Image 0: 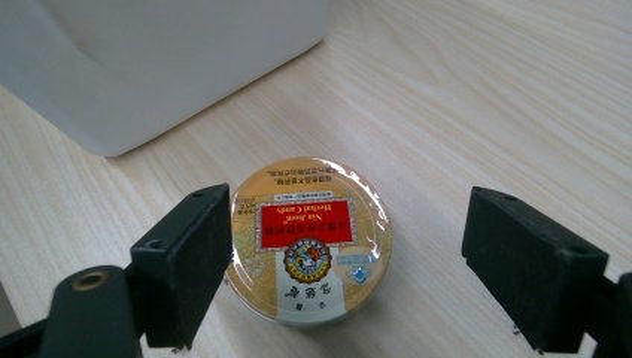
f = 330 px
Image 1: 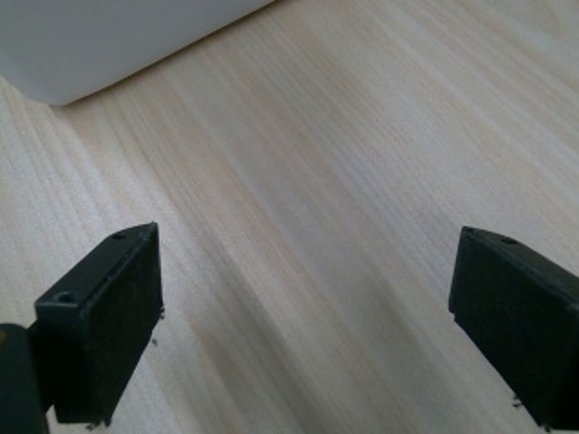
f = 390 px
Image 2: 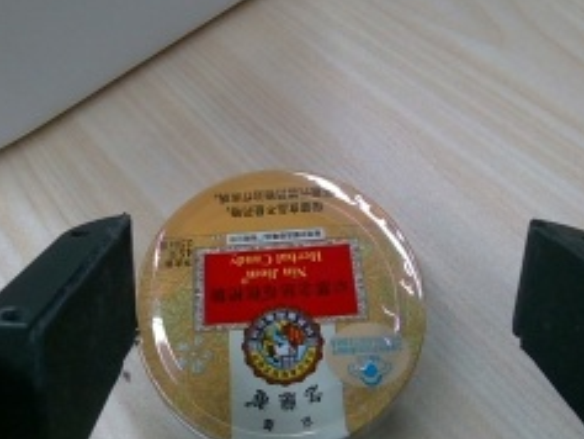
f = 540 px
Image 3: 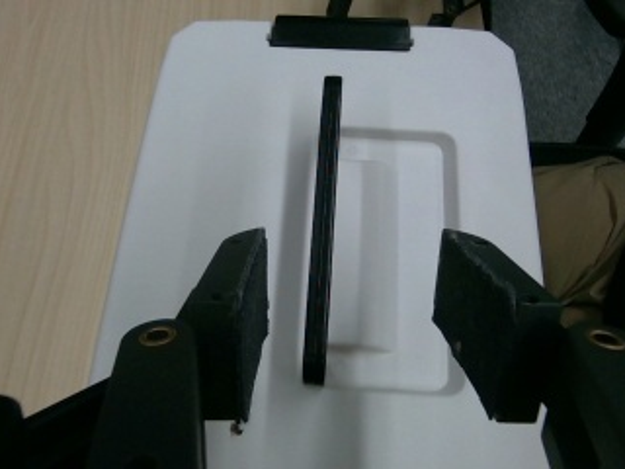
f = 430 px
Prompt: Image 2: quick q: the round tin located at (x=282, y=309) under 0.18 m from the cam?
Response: Yes.

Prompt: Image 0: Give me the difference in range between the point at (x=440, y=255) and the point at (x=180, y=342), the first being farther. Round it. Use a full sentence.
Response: Subtracting the depth of the point at (x=180, y=342) from that of the point at (x=440, y=255) gives 0.08 m.

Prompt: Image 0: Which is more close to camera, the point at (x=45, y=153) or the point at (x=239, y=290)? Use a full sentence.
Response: The nearer to the camera, of the point at (x=45, y=153) and the point at (x=239, y=290), is the point at (x=239, y=290).

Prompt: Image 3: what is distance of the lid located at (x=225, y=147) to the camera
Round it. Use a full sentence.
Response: The lid located at (x=225, y=147) has a depth from the camera of 0.19 m.

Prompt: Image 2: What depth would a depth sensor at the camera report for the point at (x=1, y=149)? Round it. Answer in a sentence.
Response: The distance from the camera to the point at (x=1, y=149) comes out to 0.18 m.

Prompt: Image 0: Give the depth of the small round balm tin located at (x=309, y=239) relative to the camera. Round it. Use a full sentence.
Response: Looking through the camera, the small round balm tin located at (x=309, y=239) is about 0.13 m away.

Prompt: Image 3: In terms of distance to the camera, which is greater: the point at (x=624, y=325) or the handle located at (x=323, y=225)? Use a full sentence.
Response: Comparing how far the point at (x=624, y=325) and the handle located at (x=323, y=225) are from the camera, the farther is the point at (x=624, y=325).

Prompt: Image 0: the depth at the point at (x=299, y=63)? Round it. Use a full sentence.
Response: Seen from the camera, the point at (x=299, y=63) lies at a depth of 0.21 m.

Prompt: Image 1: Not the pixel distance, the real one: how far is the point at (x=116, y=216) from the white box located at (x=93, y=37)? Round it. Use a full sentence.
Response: The actual distance between the point at (x=116, y=216) and the white box located at (x=93, y=37) is close to 0.06 m.

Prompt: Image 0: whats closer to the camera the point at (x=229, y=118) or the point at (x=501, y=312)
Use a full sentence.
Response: Between the point at (x=229, y=118) and the point at (x=501, y=312), the lens is nearest to the point at (x=501, y=312).

